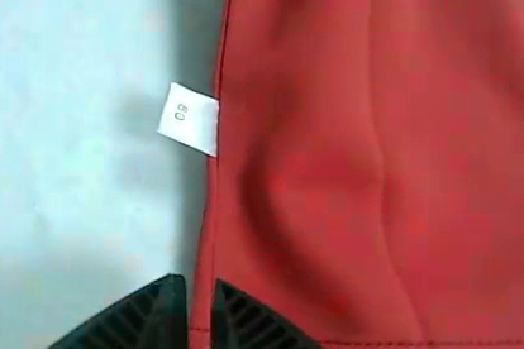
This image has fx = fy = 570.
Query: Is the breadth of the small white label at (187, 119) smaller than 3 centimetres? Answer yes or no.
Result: yes
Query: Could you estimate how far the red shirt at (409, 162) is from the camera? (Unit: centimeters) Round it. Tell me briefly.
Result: The red shirt at (409, 162) sits about 16 centimetres away.
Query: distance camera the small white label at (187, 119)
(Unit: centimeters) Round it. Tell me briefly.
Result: Roughly 15 centimetres from the viewpoint.
